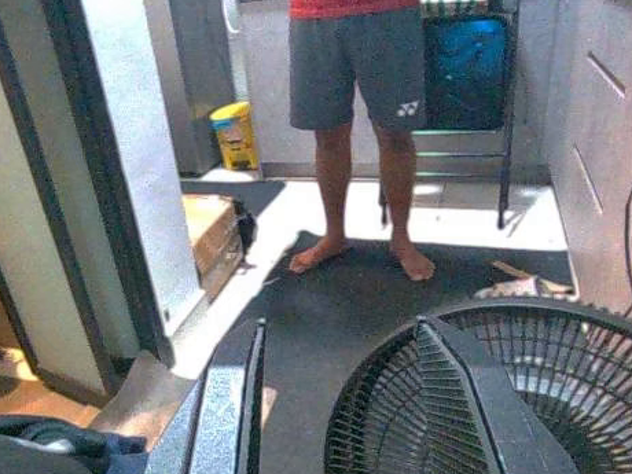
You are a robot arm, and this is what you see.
<question>How far off is the surface at column 83, row 146 from whoever took this picture? Answer in a sentence.</question>
<answer>Measured from the camera, the surface at column 83, row 146 is 989 mm away.</answer>
<question>Tell me the distance from the viewpoint to the surface at column 334, row 30. Answer in a sentence.</question>
<answer>The z-distance from the camera to the surface at column 334, row 30 is 1271 mm.</answer>
<question>From the viewpoint of this shot, is the surface at column 562, row 395 under 1000 mm away? Return a boolean.</question>
<answer>true</answer>
<question>does the surface at column 565, row 19 sit closer to the lens than the surface at column 68, row 305 does
Return a boolean.</question>
<answer>false</answer>
